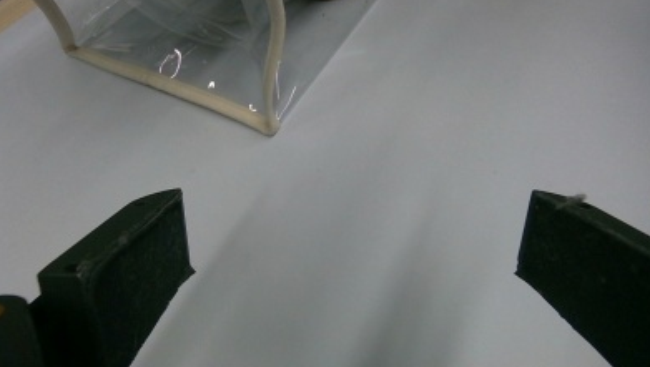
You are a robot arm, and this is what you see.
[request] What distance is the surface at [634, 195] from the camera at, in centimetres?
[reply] 20.8 centimetres.
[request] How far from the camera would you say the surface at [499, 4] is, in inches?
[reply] 11.8 inches.
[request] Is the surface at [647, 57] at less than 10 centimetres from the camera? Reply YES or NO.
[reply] NO.
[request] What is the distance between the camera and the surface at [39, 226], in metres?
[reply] 0.216 metres.
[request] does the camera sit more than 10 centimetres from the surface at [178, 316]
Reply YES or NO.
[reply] YES.
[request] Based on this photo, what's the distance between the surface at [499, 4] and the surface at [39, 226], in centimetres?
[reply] 37.4 centimetres.
